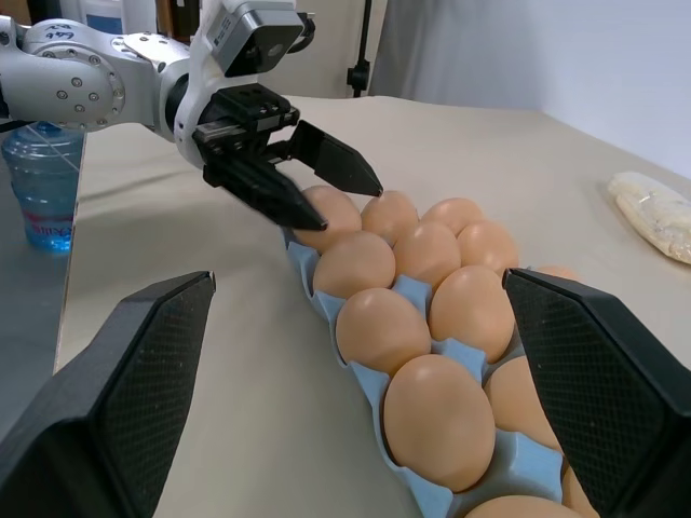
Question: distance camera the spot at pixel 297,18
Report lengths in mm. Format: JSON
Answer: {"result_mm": 240}

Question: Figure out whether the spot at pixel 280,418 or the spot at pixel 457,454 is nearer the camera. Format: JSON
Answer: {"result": "spot at pixel 457,454"}

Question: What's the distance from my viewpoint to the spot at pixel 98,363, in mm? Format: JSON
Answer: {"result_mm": 61}

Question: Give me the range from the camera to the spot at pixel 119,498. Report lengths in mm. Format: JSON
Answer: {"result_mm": 59}

